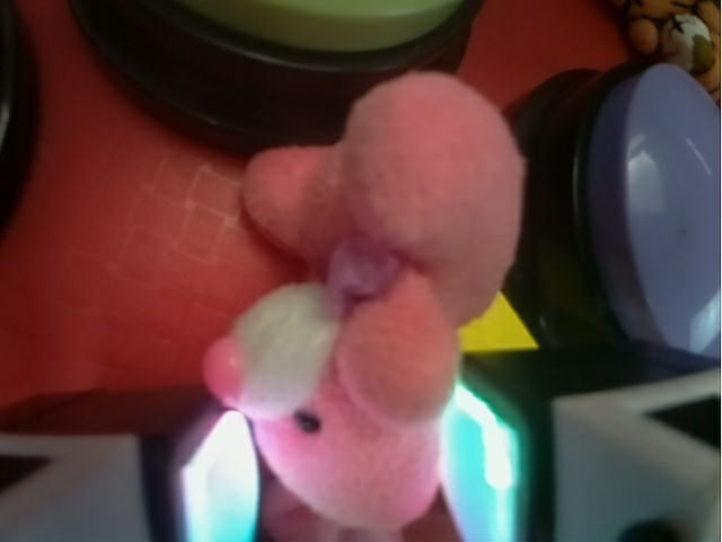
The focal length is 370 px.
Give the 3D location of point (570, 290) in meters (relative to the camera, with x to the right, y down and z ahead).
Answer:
(0.045, 0.003, 0.072)

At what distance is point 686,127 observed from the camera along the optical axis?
2.92 inches

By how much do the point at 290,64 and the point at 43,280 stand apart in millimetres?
60

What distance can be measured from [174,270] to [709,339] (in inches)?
4.57

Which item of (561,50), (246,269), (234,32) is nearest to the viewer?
(234,32)

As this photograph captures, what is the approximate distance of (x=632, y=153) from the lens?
0.223 ft

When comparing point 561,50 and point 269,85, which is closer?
point 269,85

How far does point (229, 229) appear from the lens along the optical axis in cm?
7.7

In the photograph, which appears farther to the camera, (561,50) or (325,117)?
(561,50)

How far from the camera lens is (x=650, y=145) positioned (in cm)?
7.0

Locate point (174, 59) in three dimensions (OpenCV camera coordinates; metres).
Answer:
(-0.029, -0.037, 0.061)

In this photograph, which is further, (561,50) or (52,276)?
(561,50)

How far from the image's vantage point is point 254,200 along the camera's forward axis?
7.0cm

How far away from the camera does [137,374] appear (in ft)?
0.232

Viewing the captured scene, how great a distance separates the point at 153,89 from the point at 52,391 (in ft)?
0.195

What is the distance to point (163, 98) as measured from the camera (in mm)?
66

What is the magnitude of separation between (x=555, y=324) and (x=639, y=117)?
0.149ft

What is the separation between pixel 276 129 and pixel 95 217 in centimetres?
3.9

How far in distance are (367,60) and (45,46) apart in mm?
66

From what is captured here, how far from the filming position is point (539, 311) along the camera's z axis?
0.078 m

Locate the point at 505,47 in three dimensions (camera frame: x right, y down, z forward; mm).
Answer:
(47, -65, 102)

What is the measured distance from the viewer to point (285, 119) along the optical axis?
6.9cm

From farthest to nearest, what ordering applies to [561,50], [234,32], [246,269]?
[561,50]
[246,269]
[234,32]
